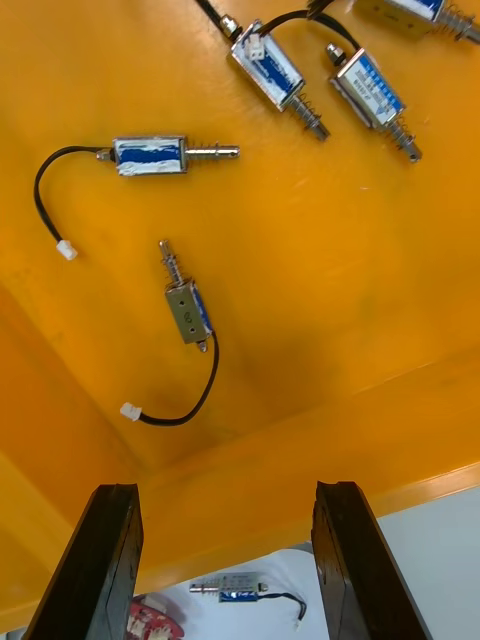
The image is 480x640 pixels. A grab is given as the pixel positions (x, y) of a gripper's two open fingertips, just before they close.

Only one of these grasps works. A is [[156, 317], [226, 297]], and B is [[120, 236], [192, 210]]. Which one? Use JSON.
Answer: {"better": "A", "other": "misses"}

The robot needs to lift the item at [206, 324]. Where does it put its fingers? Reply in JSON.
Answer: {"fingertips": [[153, 306], [220, 284]]}

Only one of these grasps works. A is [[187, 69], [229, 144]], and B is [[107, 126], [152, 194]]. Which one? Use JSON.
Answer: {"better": "B", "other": "finger_hits_object"}

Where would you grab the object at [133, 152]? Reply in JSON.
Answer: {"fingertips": [[167, 107], [172, 197]]}

